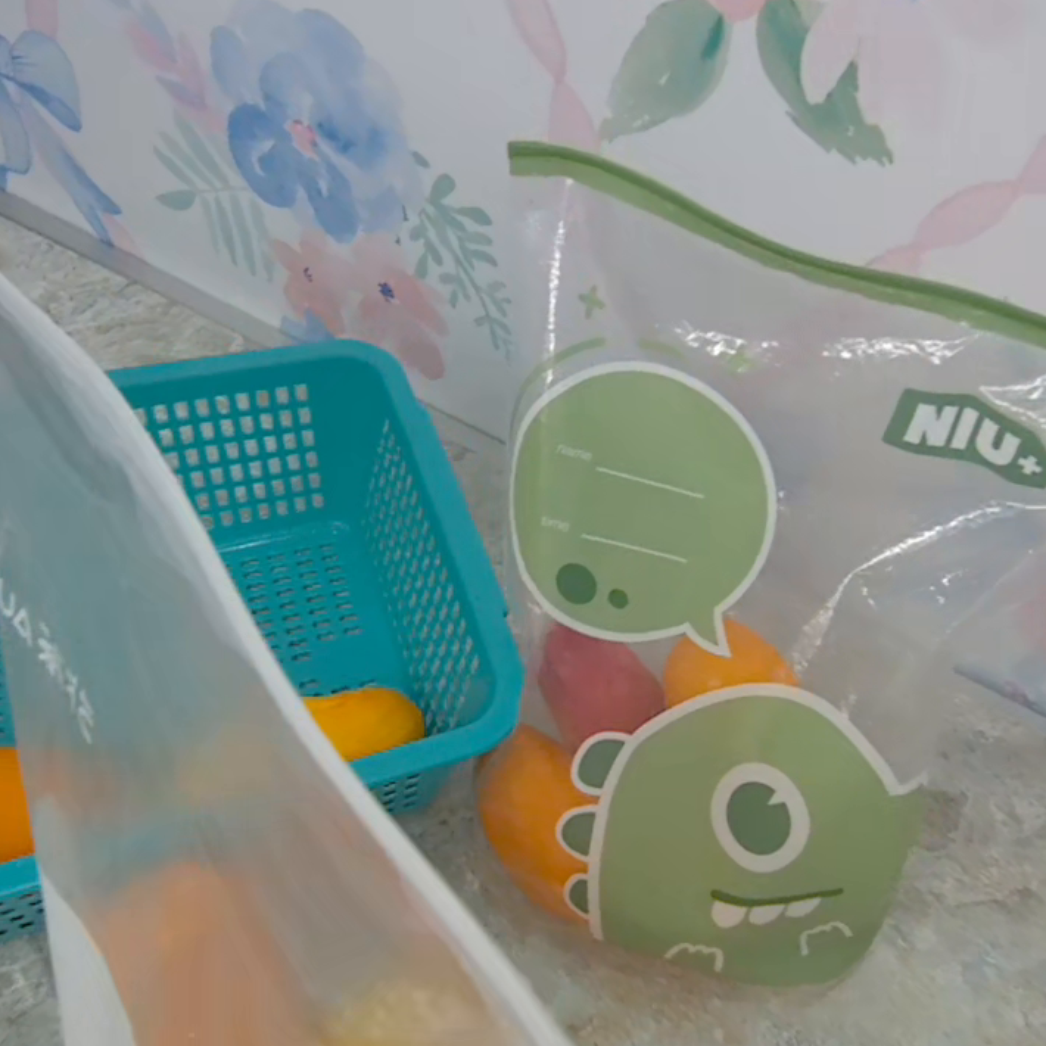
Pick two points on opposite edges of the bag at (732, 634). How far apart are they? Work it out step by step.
Physical span: about 29.2 cm
Endpoints: (622, 945), (863, 268)
Apparent span = sqrt((863 - 622)^2 + (945 - 268)^2) = 719 px
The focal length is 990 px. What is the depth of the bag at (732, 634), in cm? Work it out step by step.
Distance = focal length * physical span / apparent span = 990 * 29.2 / 719 = 40.2 cm
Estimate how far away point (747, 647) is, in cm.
42.6
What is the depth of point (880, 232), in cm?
50.4
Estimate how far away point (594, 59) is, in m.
0.518
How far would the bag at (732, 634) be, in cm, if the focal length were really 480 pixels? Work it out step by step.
Distance = focal length * physical span / apparent span = 480 * 29.2 / 719 = 19.5 cm
